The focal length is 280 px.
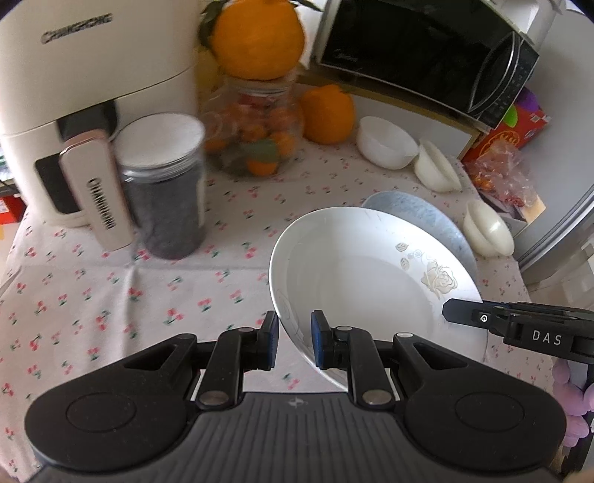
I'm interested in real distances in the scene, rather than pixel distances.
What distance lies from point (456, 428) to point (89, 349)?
0.26m

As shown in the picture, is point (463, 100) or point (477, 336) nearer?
point (477, 336)

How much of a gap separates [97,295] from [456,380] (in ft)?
0.91

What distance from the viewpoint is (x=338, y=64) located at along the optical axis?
0.35m

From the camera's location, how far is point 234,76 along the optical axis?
238 mm

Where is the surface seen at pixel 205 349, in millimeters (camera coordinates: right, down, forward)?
(-32, 35, 91)

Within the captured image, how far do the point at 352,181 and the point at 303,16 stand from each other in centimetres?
28.6

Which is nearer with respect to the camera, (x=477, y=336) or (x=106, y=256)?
(x=477, y=336)

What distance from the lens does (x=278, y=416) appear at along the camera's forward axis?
0.175 ft

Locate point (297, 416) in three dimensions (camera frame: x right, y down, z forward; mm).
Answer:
(1, 36, 54)

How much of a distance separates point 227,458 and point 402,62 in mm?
509

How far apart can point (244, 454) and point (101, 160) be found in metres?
0.19

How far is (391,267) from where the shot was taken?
21.8 cm

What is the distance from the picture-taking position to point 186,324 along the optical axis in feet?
0.73

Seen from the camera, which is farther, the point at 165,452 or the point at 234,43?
the point at 234,43

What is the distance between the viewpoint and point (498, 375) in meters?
0.06

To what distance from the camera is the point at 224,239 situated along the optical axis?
281 millimetres

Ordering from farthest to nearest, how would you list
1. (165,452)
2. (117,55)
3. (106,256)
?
1. (106,256)
2. (117,55)
3. (165,452)

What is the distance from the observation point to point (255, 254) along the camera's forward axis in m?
0.28

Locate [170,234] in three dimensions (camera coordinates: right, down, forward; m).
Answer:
(-0.109, -0.016, 0.226)

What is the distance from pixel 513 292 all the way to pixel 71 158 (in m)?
0.58

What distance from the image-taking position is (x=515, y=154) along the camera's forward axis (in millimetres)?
606

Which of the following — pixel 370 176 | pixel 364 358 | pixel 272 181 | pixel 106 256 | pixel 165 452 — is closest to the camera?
pixel 165 452
